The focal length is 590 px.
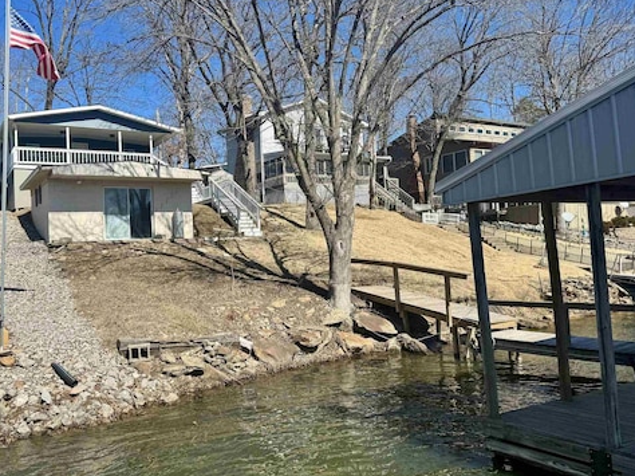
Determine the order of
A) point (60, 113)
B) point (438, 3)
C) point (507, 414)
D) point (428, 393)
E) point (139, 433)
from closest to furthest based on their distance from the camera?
point (507, 414), point (139, 433), point (428, 393), point (438, 3), point (60, 113)

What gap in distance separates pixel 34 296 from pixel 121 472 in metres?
8.98

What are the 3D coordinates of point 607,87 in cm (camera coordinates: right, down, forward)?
(253, -131, 524)

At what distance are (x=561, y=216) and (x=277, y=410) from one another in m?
31.0

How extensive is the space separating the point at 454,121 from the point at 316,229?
54.7 ft

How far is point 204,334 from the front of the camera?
1295cm

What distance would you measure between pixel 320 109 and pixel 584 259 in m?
17.6

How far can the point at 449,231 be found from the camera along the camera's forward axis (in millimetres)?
31012

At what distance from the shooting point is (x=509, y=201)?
7337mm

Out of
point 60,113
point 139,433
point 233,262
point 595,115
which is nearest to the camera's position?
point 595,115

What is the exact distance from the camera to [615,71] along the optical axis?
28726 millimetres

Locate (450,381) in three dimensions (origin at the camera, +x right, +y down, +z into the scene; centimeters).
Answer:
(251, 270, 1135)

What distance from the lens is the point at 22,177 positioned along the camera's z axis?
2570cm

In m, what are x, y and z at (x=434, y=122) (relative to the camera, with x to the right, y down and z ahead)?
(7.47, -7.38, 37.92)

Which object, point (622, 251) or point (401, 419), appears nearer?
point (401, 419)

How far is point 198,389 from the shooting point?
11.0 meters

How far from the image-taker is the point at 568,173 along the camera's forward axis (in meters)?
5.72

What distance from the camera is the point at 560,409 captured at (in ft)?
24.2

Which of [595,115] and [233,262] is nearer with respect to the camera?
[595,115]

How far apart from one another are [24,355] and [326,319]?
23.0ft

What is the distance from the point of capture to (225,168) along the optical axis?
40.2m

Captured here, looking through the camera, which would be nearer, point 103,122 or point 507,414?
point 507,414

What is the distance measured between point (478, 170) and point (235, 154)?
33.1 metres
